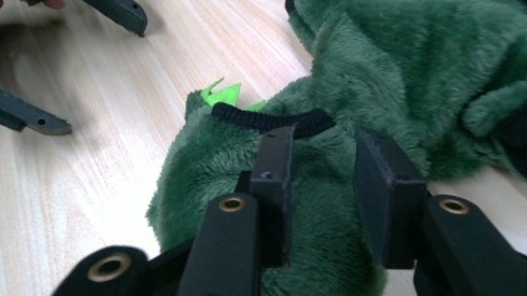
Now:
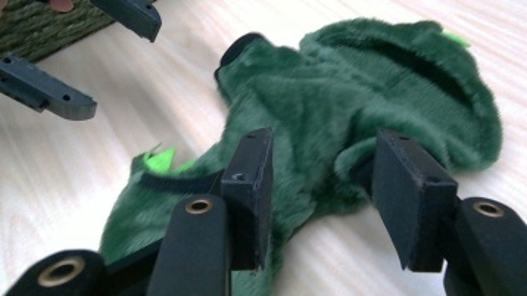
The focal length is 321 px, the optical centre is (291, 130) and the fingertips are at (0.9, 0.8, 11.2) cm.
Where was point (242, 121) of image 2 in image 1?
[339, 49]
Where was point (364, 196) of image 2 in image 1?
[490, 159]
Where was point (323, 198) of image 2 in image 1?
[439, 157]
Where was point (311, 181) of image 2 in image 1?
[436, 132]
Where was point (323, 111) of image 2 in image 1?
[462, 36]
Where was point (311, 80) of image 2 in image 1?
out of view
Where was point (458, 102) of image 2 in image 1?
out of view
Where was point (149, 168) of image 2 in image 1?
[211, 105]
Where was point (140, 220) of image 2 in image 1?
[218, 162]
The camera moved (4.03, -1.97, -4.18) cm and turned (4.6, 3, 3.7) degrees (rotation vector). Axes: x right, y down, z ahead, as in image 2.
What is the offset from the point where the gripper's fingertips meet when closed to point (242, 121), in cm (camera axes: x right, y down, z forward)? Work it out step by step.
Match in image 1: (339, 49)
Lens distortion: small
With the camera's turn undone = (339, 49) rotated by (-4.6, -3, -3.7) degrees = (317, 74)
Shift in x = 317 - 242 = 75 px
Pixels from centre = 317 - 291 = 26 px
Depth = (focal length · move right - pixels from centre · move ahead) / shift = (321 · 4.03 - 26 · (-4.18)) / 75 = (1293.63 - (-108.68)) / 75 = 1402.31 / 75 = 18.7 cm
Right of the camera = (x - centre x) · depth / focal length = (242 - 291) · 18.7 / 321 = -2.9 cm
Down from the camera = (y - centre y) · depth / focal length = (121 - 130) · 18.7 / 321 = -0.5 cm
Offset = (right, down, depth) - fingertips = (-2.9, -0.5, 18.7) - (0.9, 0.8, 11.2) = (-3.8, -1.3, 7.5) cm
Between the fingers? no
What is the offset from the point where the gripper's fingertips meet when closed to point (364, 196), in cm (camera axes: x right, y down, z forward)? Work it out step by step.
Match in image 1: (490, 159)
Lens distortion: small
With the camera's turn undone = (490, 159) rotated by (-4.6, -3, -3.7) degrees = (471, 172)
Shift in x = 471 - 364 = 107 px
Pixels from centre = 471 - 291 = 180 px
Depth = (focal length · move right - pixels from centre · move ahead) / shift = (321 · 4.03 - 180 · (-4.18)) / 107 = (1293.63 - (-752.4)) / 107 = 2046.03 / 107 = 19.1 cm
Right of the camera = (x - centre x) · depth / focal length = (364 - 291) · 19.1 / 321 = 4.3 cm
Down from the camera = (y - centre y) · depth / focal length = (196 - 130) · 19.1 / 321 = 3.9 cm
Offset = (right, down, depth) - fingertips = (4.3, 3.9, 19.1) - (0.9, 0.8, 11.2) = (3.4, 3.1, 7.9) cm
Between the fingers? no
